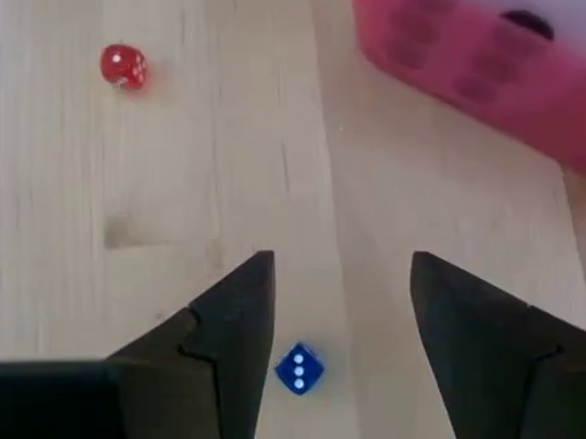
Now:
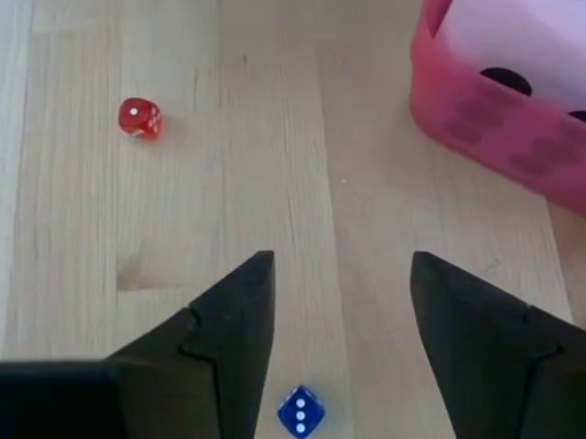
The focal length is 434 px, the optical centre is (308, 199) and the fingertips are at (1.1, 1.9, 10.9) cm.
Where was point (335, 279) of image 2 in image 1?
[333, 232]
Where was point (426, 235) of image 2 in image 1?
[424, 188]
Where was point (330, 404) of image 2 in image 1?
[329, 362]
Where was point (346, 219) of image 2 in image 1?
[342, 169]
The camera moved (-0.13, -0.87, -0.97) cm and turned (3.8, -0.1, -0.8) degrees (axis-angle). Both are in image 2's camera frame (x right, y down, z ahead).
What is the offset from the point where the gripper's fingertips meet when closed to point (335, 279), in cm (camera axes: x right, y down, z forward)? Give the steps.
In image 1: (333, 232)
Lens distortion: small
Corrected for the turn = (333, 232) rotated by (-3.8, 0.1, 0.8) degrees = (333, 261)
Parallax in y = 261 - 279 = -18 px
Pixels from centre = 261 - 199 = 62 px
Depth = (focal length * move down - pixels from centre * move ahead) / parallax = (434 * (-0.87) - 62 * (-0.97)) / (-18) = (-377.58 - (-60.14)) / (-18) = -317.44 / (-18) = 17.6 cm
Right of the camera = (x - centre x) * depth / focal length = (335 - 308) * 17.6 / 434 = 1.1 cm
Down from the camera = (y - centre y) * depth / focal length = (279 - 199) * 17.6 / 434 = 3.2 cm
From the fingertips = (right, down, depth) - fingertips = (1.1, 3.2, 17.6) - (1.1, 1.9, 10.9) = (0.0, 1.3, 6.7) cm
Between the fingers? no
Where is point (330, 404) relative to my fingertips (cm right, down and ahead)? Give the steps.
In image 1: (329, 362)
Lens distortion: small, but the parallax is too slight for a reliable depth
Depth ≈ 17.1 cm
Right of the camera = (x - centre x) * depth / focal length = (330 - 308) * 17.1 / 434 = 0.9 cm
Down from the camera = (y - centre y) * depth / focal length = (404 - 199) * 17.1 / 434 = 8.1 cm
From the fingertips = (right, down, depth) - fingertips = (0.9, 8.1, 17.1) - (1.1, 1.9, 10.9) = (-0.2, 6.2, 6.2) cm
Between the fingers? no
